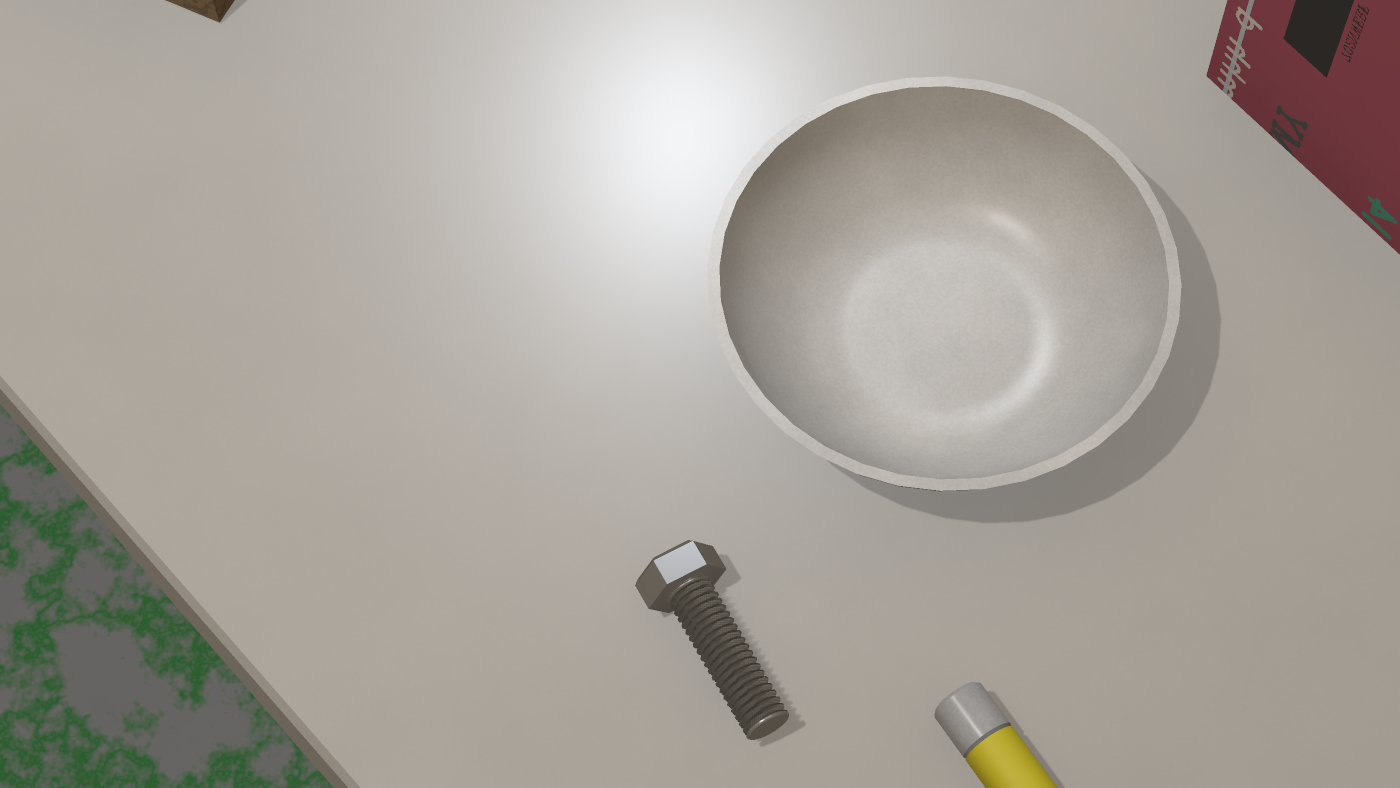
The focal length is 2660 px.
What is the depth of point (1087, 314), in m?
0.681
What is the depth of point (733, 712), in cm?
63.3
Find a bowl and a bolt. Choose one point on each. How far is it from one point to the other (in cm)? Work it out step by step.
Bowl: at (944, 283), depth: about 69.0 cm
Bolt: at (713, 632), depth: about 63.6 cm
Difference across the image: about 10.5 cm
Depth difference = 69.0 - 63.6 = 5.4 cm
Distance = sqrt(difference across the image^2 + depth difference^2) = sqrt(10.5^2 + 5.4^2) = 11.8 cm
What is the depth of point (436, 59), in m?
0.728
